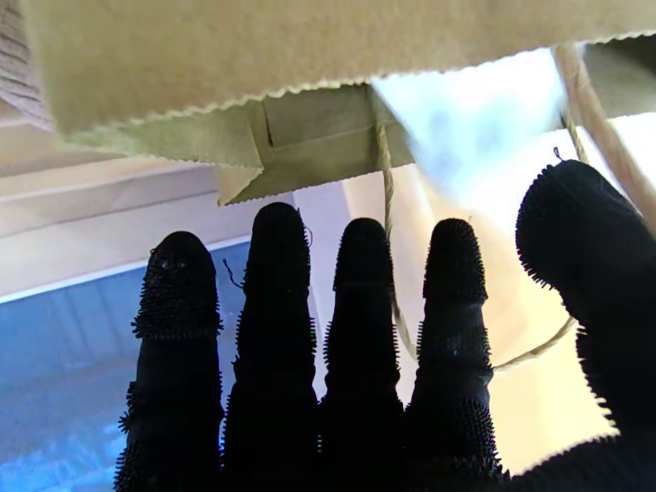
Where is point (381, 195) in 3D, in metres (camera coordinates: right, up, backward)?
(0.039, 0.037, -0.269)

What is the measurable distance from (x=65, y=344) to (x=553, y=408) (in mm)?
345

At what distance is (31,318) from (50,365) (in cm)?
3.2

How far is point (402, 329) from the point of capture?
25.8 centimetres

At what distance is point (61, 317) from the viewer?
0.249m

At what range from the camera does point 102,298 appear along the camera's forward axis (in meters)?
0.250

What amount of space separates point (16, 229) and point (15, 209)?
1.3 centimetres

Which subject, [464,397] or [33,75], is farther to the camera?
[33,75]

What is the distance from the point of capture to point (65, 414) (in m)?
0.250

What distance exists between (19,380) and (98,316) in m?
0.060

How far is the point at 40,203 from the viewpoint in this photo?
0.252 m

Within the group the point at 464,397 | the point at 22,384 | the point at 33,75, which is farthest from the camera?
the point at 33,75

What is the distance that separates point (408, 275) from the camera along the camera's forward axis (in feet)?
0.860

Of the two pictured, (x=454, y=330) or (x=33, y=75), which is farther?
(x=33, y=75)

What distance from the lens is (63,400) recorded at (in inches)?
9.84

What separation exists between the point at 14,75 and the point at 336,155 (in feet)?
0.925

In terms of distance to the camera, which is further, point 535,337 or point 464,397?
point 535,337

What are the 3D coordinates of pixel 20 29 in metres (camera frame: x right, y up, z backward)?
(-0.233, 0.164, -0.301)

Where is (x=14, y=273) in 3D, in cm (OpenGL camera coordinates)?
(-19.5, -1.7, -24.7)

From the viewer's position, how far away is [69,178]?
10.16 inches

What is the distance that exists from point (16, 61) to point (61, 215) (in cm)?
13.6

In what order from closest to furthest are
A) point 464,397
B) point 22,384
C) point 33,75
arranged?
point 464,397, point 22,384, point 33,75

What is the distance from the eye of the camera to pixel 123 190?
25.8 centimetres
